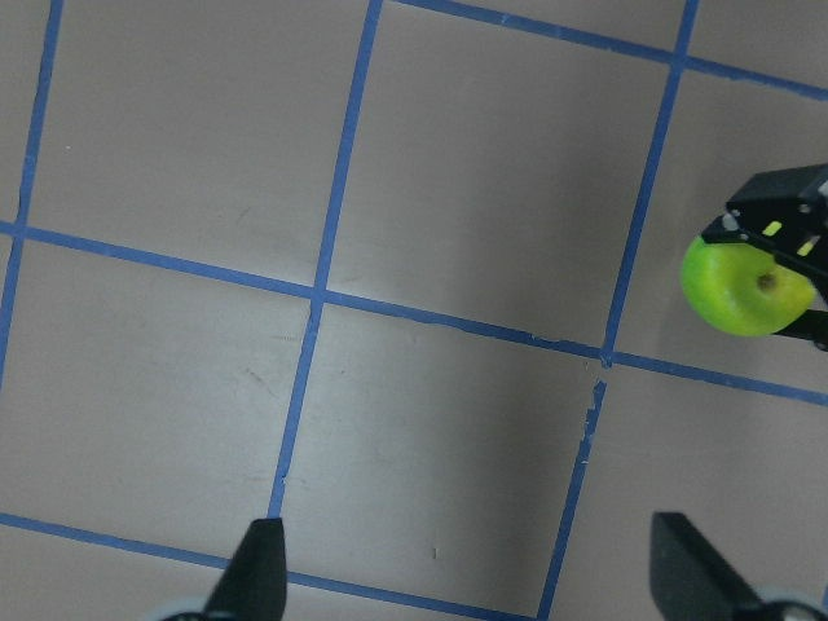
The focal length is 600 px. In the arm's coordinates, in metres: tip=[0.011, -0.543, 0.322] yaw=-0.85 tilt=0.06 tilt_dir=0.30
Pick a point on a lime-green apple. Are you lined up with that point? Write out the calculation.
Lime-green apple: at (748, 296)
Where the gripper would land: (426, 361)
Error right in the image ≈ 0.209 m
Error up in the image ≈ 0.050 m
Image right, in the arm's axes = (cos(yaw), sin(yaw)) = (cos(-0.85), sin(-0.85)) = (0.660, -0.751)
Image up, in the arm's axes = (-sin(yaw), cos(yaw)) = (0.751, 0.660)
Move = error right × image right + error up × image up = 0.209 × (0.660, -0.751) + 0.050 × (0.751, 0.660) = (0.175, -0.124) m
Goal = tip + move = (0.011, -0.543) + (0.175, -0.124) = (0.186, -0.667) m
Distance to move = √(0.175² + (-0.124)²) = 0.214 m
Lined up (within 0.02 m)? 0.214 ≥ 0.02, so no
